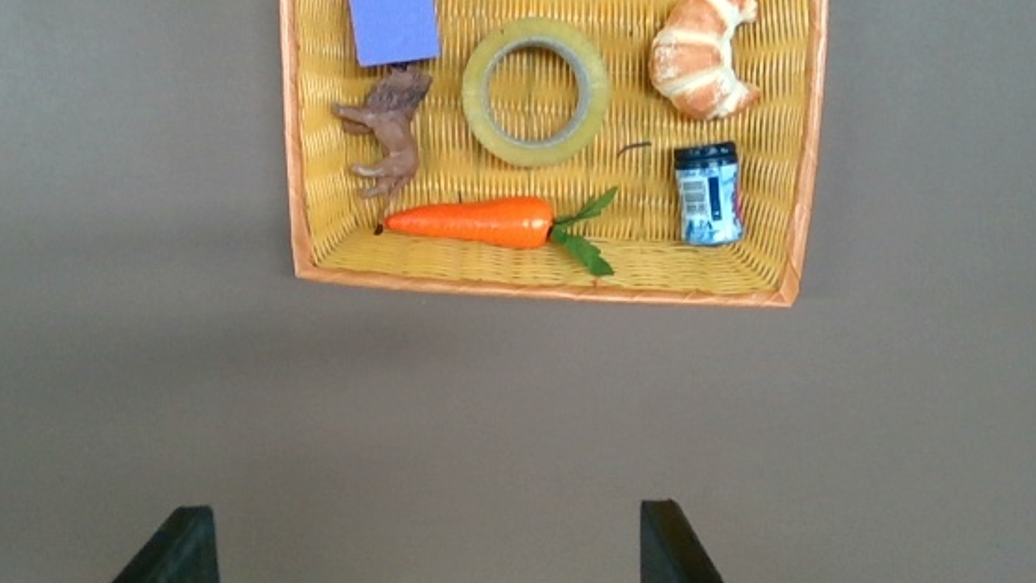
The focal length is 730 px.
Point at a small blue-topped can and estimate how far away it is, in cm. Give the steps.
Pixel: (704, 169)
Opposite edges: (704, 146), (715, 245)
Span in pixels = √((715 - 704)² + (245 - 146)²) = 100 px
Actual span ≈ 7.7 cm
Depth = focal length × actual span / span in pixels = 730 × 7.7 / 100 = 56.2 cm
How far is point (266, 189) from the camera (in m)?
0.609
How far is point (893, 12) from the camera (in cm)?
56.9
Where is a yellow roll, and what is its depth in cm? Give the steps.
Pixel: (551, 34)
Opposite edges: (471, 124), (602, 59)
Span in pixels = √((602 - 471)² + (124 - 59)²) = 146 px
Actual span ≈ 11.2 cm
Depth = focal length × actual span / span in pixels = 730 × 11.2 / 146 = 56.0 cm
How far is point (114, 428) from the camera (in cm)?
65.3
